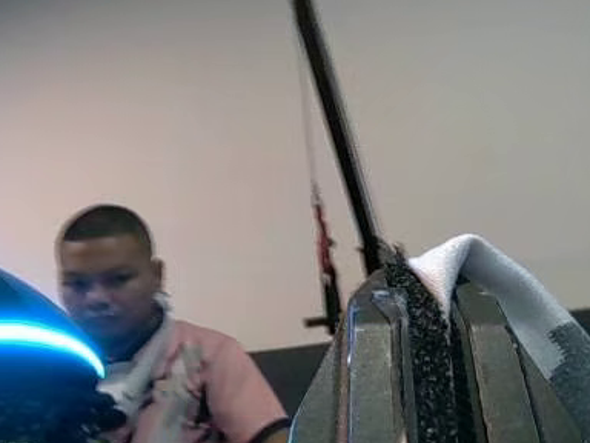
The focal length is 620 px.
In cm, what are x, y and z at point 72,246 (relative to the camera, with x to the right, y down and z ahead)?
(-33.9, 3.9, 101.0)

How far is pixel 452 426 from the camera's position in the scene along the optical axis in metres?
0.075

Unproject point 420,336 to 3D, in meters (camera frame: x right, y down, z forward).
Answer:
(0.017, 0.015, 0.082)

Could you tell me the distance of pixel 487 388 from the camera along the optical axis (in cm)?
7.5

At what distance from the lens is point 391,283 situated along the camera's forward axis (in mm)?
88

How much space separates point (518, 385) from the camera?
0.075 metres

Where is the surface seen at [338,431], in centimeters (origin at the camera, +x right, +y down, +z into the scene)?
(0.5, 2.4, 7.1)

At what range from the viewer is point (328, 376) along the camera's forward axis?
7.8 centimetres

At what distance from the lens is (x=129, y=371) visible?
1034 mm

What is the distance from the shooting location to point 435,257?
0.332 feet

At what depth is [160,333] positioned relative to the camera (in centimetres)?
106.0

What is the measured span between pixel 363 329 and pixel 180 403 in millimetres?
1008

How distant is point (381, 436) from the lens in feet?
0.229
